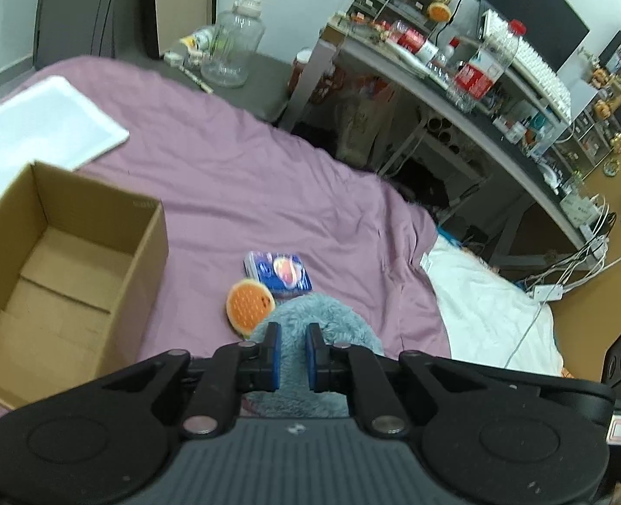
the point at (415, 50) ↔ the white blanket at (493, 311) distance ... 0.603m
depth to the point at (519, 423) ... 0.052m
open cardboard box position in the image ... (61, 268)
